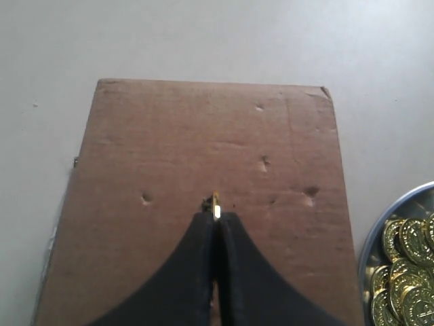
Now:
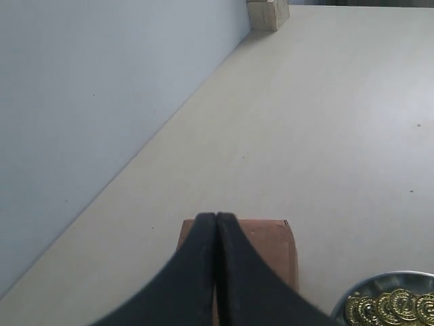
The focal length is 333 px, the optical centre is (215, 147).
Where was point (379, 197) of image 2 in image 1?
[411, 70]
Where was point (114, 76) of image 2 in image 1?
out of view
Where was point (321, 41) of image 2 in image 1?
out of view
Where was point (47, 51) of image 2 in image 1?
out of view
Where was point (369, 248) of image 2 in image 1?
[404, 144]
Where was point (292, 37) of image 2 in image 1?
out of view
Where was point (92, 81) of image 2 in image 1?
out of view
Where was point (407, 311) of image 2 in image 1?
out of view
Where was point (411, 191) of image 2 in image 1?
out of view
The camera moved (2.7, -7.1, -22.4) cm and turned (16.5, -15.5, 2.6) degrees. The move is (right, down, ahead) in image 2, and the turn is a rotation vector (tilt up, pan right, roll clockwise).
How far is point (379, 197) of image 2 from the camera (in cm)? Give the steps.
Match in image 1: (411, 70)
Lens distortion: small
Corrected for the turn = (411, 70) rotated by (-16.5, 15.5, -2.6) degrees = (547, 149)
Parallax in x = 547 - 379 = 168 px
Pixels from centre = 547 - 215 = 332 px
Depth = (focal length * move right - pixels from centre * move ahead) / parallax = (333 * 2.7 - 332 * (-22.4)) / 168 = (899.1 - (-7436.8)) / 168 = 8335.9 / 168 = 49.6 cm
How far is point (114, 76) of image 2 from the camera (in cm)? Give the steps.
Match in image 1: out of view, so can't triangulate
Estimated depth: about 61.5 cm
